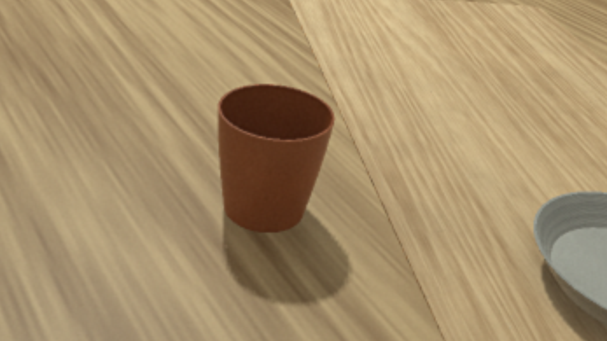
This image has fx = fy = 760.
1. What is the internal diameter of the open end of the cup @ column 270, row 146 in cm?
4.7
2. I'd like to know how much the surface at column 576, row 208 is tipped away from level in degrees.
52
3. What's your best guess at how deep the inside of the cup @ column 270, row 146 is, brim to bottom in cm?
4.3
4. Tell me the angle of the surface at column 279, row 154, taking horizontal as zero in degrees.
85
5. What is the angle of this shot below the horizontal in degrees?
32
